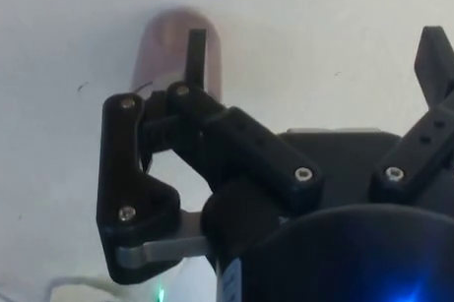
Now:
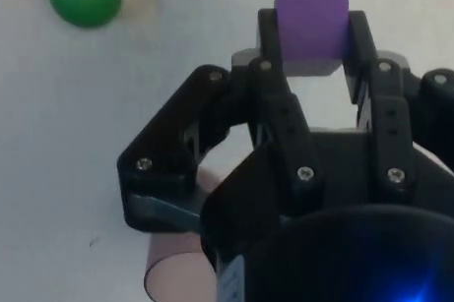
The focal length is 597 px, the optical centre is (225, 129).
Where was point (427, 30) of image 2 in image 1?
out of view
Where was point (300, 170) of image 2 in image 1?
moved
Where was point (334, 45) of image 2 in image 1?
moved
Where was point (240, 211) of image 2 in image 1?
moved
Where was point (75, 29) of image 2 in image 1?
out of view
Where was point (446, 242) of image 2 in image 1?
on the gripper
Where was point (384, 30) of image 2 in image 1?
out of view
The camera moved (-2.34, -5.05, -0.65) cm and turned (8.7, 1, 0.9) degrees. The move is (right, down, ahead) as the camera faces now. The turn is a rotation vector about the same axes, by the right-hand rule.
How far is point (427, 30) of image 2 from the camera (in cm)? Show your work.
Match in image 1: out of view, so can't triangulate
Depth ≈ 42.2 cm
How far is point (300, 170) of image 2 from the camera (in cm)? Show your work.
Match in image 1: it moved, so can't triangulate
Depth ≈ 13.6 cm
